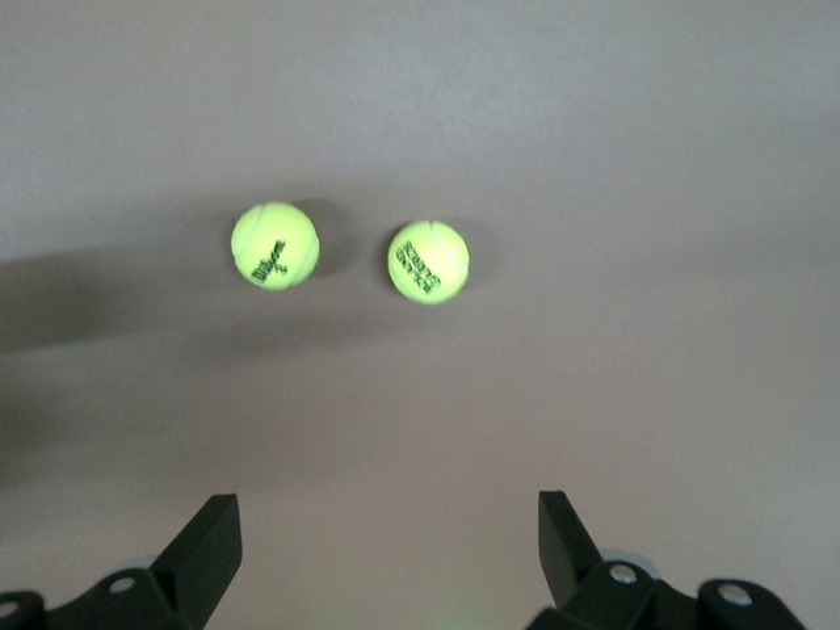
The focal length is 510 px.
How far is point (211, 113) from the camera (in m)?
0.41
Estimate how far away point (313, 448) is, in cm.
51.2
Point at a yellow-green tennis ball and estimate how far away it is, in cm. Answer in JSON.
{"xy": [276, 246], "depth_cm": 38.4}
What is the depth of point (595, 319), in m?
0.50
